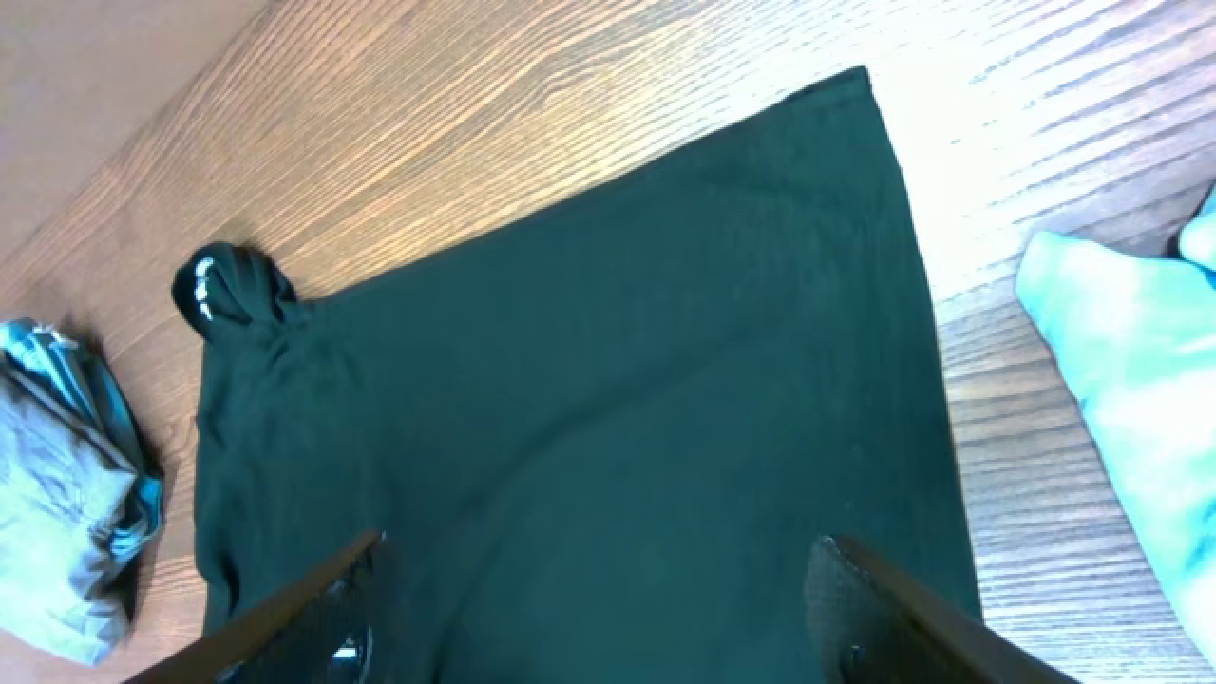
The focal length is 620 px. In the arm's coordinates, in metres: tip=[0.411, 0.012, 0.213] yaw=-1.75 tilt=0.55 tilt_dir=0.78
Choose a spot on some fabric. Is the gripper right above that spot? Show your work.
Fabric: at (618, 399)
Spot straight below the gripper: (816, 364)
Error right in the picture ~ -0.104 m
Error up in the picture ~ -0.029 m
Picture right, in the arm's axes = (cos(yaw), sin(yaw)) = (cos(-1.75), sin(-1.75)) = (-0.178, -0.984)
Picture up, in the arm's axes = (-sin(yaw), cos(yaw)) = (0.984, -0.178)
Move = error right * picture right + error up * picture up = -0.104 * (-0.178, -0.984) + (-0.029) * (0.984, -0.178) = (-0.010, 0.107) m
Target = tip + move = (0.411, 0.012) + (-0.010, 0.107) = (0.401, 0.119) m
Length of the move = sqrt((-0.010)**2 + 0.107**2) = 0.107 m
Lined up (within 0.02 m)? 0.107 >= 0.02, so no
